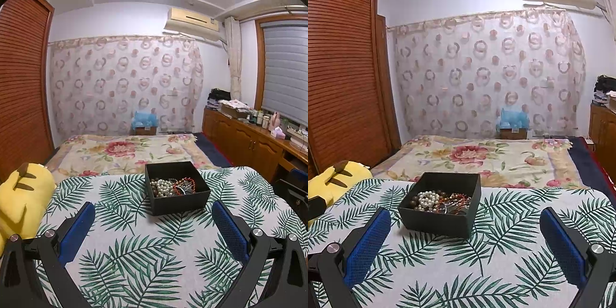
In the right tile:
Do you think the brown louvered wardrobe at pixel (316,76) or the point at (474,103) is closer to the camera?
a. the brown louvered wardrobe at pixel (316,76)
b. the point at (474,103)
a
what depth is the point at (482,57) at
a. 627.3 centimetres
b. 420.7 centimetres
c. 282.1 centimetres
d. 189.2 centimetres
d
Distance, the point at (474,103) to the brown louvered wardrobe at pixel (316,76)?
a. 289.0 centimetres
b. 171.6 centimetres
b
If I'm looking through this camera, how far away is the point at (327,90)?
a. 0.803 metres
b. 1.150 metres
a
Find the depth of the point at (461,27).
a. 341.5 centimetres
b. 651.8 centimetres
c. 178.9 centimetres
c
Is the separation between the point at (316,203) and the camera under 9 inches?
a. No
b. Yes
b
